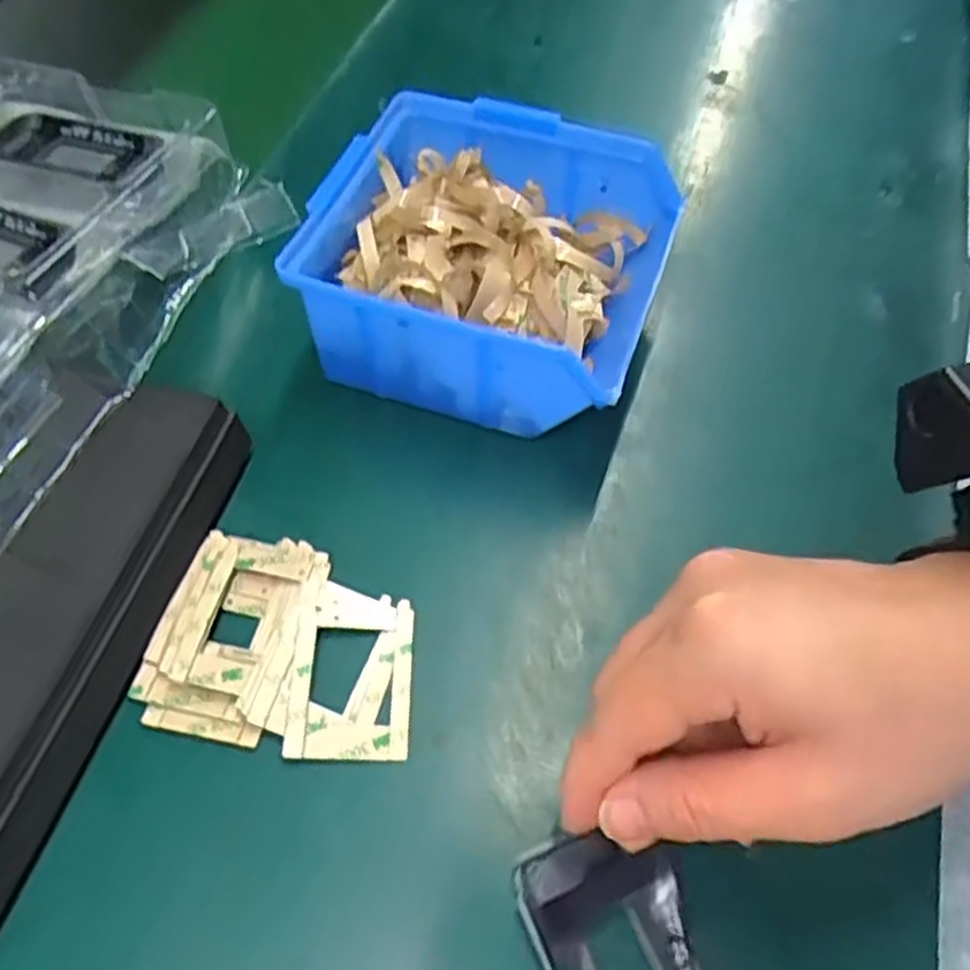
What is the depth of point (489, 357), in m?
0.303
